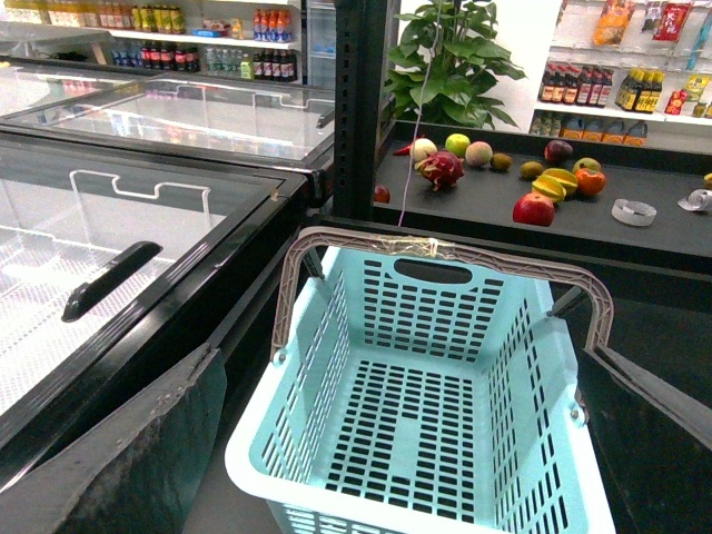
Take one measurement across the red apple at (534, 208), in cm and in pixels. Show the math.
Real span ≈ 9.4 cm
Edge pixels: (515, 205), (554, 211)
Apparent span = √((554 - 515)² + (211 - 205)²) = 39 px
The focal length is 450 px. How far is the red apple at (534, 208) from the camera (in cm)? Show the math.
Depth = focal length · real span / apparent span = 450 · 9.4 / 39 = 108.5 cm
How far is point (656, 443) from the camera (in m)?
0.08
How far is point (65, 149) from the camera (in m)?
0.98
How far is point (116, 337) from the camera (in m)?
0.49
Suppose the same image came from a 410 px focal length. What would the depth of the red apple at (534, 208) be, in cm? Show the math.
Depth = focal length · real span / apparent span = 410 · 9.4 / 39 = 98.8 cm
